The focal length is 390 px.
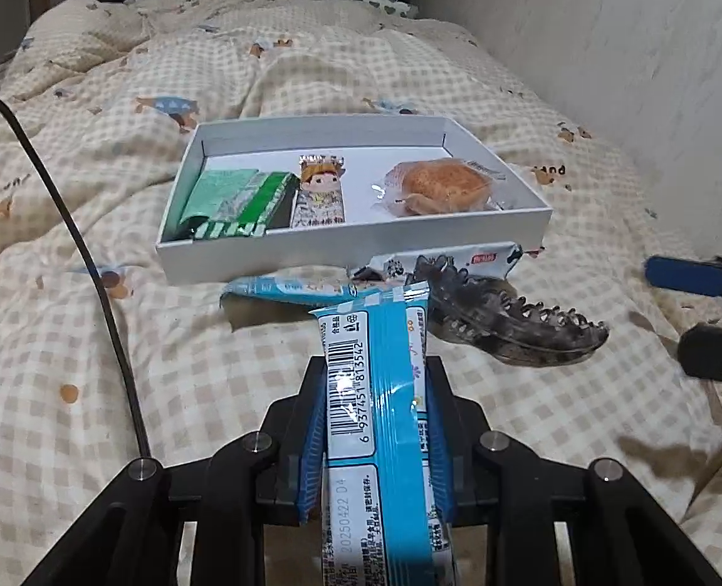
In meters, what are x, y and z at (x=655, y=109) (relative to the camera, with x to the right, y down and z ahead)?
(0.573, -0.350, 0.522)

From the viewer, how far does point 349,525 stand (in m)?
0.085

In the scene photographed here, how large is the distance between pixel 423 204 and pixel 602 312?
14.4 cm

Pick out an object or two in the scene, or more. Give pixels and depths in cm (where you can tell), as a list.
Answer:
- checked cartoon-print quilt [69, 282]: 18.9 cm
- pale wall [664, 32]

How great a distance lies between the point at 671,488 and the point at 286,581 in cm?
17.9

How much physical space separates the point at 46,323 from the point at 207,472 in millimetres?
172

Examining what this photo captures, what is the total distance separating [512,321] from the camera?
0.172 m

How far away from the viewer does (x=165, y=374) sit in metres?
0.150

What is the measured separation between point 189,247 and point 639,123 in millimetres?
816

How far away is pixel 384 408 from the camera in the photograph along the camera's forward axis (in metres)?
0.101

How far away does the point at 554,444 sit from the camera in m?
0.149

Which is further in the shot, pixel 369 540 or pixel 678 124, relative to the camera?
pixel 678 124

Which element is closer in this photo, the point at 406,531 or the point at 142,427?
the point at 406,531

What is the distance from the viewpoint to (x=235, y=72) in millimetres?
406

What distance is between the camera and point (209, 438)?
132 mm

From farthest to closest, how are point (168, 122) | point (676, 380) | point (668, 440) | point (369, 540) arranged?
point (168, 122)
point (676, 380)
point (668, 440)
point (369, 540)

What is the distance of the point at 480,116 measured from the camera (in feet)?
1.364

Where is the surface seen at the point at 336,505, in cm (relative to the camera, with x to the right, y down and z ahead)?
(-0.7, 5.4, 8.8)
